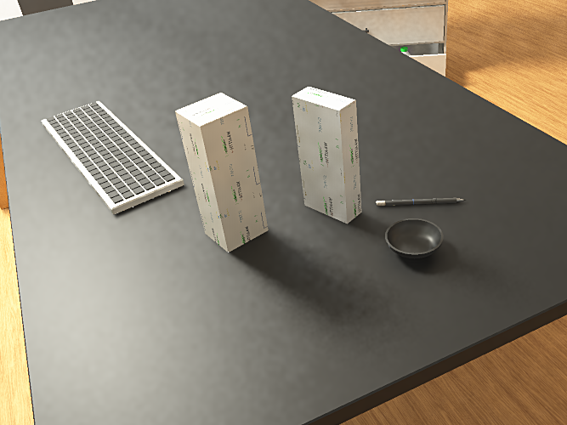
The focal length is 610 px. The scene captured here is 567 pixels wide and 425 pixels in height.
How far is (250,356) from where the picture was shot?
2.421 feet

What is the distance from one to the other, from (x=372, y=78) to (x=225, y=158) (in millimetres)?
624

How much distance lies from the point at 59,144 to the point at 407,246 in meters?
0.752

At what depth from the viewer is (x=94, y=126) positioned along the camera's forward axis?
49.64 inches

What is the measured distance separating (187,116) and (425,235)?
0.374 meters

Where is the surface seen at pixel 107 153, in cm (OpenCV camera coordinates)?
(-33.1, -11.1, 116.1)

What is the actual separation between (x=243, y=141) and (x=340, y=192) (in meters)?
0.168

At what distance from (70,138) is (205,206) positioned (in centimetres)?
47.7

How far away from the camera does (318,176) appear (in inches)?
36.05

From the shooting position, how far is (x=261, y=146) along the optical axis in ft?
3.772

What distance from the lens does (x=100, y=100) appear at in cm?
140.3

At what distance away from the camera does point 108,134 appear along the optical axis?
1223mm

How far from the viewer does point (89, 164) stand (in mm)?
1134

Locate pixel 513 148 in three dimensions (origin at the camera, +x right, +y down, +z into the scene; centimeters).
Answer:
(40.3, -11.2, 104.4)

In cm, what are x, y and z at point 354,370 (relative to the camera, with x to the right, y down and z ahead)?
(8.2, 18.3, 70.2)

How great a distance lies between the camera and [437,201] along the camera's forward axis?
0.935m

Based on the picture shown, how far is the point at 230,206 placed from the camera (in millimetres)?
868

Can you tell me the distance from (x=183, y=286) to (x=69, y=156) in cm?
47.0
